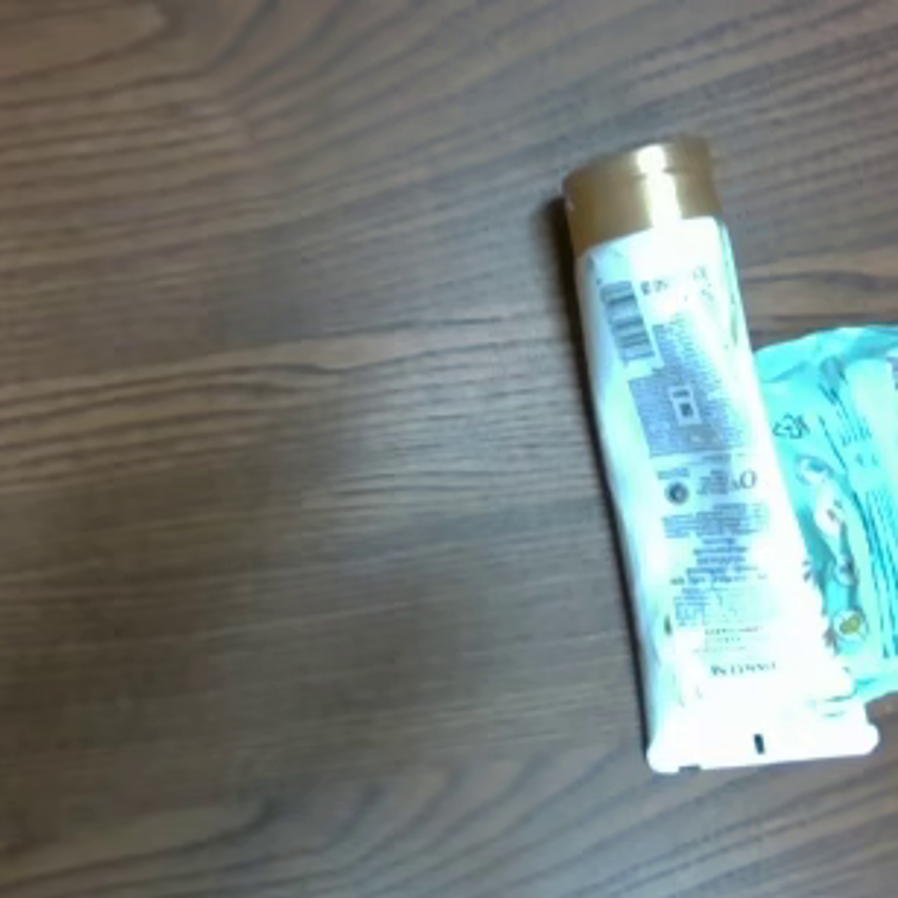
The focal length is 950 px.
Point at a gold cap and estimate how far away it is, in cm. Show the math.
Pixel: (639, 188)
Edges: (569, 213), (712, 169)
Size in the image = √((712 − 569)² + (213 − 169)²) = 150 px
Actual size ≈ 4.6 cm
Distance from the camera = focal length × actual size / size in the image = 950 × 4.6 / 150 = 29.1 cm
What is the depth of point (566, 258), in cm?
33.7
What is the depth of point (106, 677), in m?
0.345
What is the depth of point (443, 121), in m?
0.332
